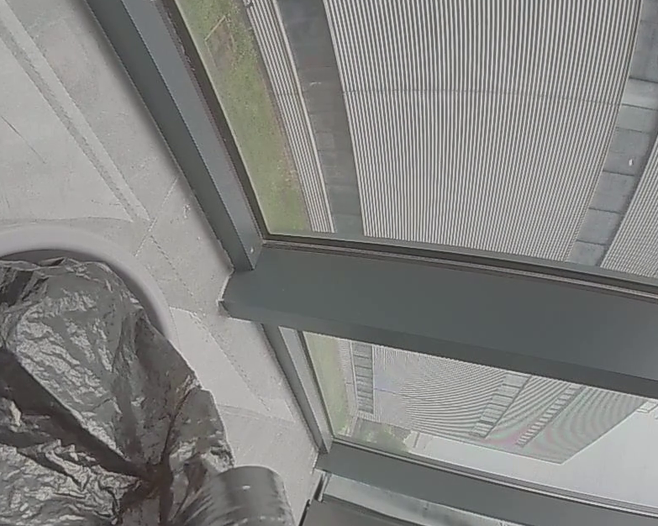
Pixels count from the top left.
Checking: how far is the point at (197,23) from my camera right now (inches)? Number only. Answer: 19.5
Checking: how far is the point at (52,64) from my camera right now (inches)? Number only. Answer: 13.8
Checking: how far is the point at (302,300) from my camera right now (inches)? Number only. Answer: 28.7
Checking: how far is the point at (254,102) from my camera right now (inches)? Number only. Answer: 23.4
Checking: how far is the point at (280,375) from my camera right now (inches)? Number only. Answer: 45.1
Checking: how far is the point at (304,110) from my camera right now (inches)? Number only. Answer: 23.7
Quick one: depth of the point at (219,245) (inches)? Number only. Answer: 28.6
